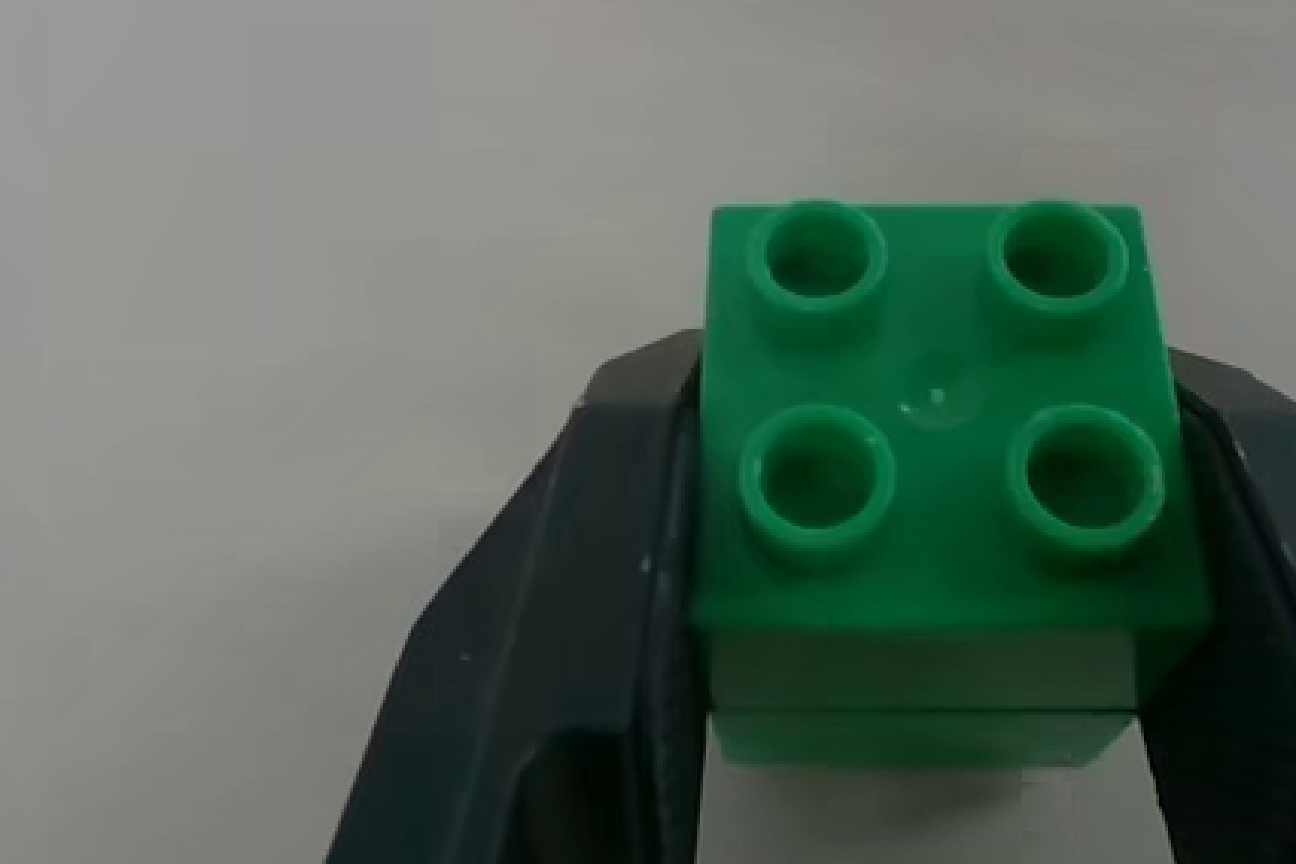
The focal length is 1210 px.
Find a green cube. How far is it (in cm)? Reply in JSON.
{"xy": [938, 470], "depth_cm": 7.5}
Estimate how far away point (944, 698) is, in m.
0.08
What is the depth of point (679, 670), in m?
0.07
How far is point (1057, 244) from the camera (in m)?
0.08
